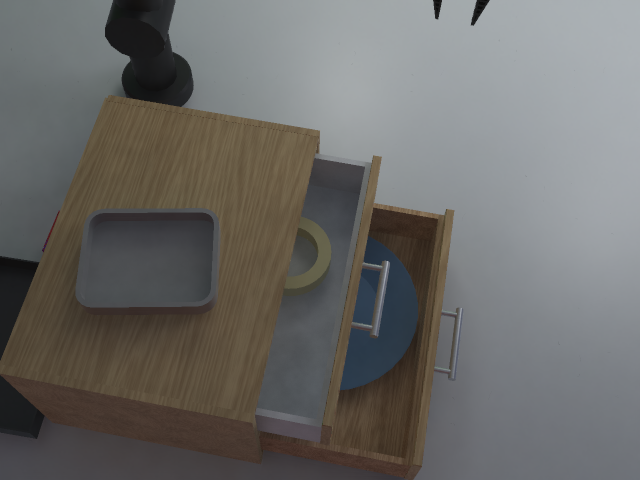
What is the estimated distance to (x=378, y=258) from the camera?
3.866 ft

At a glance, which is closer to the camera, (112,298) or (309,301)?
(112,298)

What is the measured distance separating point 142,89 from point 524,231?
0.67 meters

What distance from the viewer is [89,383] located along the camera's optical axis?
886 mm

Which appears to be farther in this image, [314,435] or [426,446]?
[426,446]

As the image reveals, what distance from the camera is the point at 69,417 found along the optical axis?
3.380 ft

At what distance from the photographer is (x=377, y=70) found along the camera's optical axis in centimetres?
138.3

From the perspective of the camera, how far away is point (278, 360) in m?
1.01

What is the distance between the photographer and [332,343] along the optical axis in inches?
37.23

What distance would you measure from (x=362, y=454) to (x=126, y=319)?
0.34 metres

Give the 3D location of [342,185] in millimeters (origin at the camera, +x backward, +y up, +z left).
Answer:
(-1117, 78, -32)

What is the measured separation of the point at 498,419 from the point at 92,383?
1.830 feet

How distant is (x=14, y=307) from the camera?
115.7 cm

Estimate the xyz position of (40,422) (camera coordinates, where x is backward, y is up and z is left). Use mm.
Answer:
(-1075, -251, 384)

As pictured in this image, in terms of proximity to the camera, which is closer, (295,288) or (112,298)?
(112,298)

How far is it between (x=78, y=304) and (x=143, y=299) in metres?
0.08

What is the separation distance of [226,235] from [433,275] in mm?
310

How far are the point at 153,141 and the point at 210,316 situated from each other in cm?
26.5

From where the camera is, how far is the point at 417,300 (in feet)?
3.83

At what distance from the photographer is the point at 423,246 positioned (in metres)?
1.21

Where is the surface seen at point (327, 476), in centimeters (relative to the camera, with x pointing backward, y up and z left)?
(-105.8, -31.9, -1.0)
